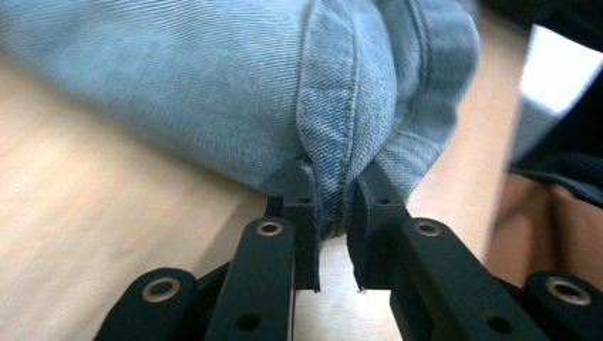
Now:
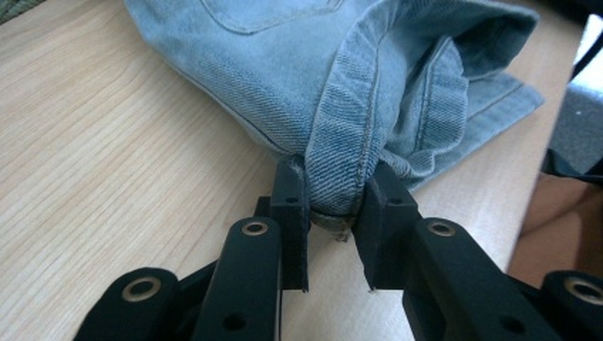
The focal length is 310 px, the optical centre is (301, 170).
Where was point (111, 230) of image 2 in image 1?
out of view
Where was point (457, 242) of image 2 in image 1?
on the gripper
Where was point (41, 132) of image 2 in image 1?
out of view
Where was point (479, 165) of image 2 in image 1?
[444, 165]
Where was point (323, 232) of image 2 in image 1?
hidden
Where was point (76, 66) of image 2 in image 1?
out of view
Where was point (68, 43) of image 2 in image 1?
out of view
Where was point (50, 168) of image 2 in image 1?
out of view
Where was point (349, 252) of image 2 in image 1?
hidden
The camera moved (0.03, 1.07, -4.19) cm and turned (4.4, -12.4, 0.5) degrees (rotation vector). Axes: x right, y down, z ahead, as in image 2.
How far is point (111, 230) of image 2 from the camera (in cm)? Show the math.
Same point in image 1: out of view, so can't triangulate
Estimated depth ≈ 15.6 cm
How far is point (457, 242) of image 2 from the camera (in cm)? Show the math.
Same point in image 1: it moves with the camera, so can't triangulate
Estimated depth ≈ 6.9 cm
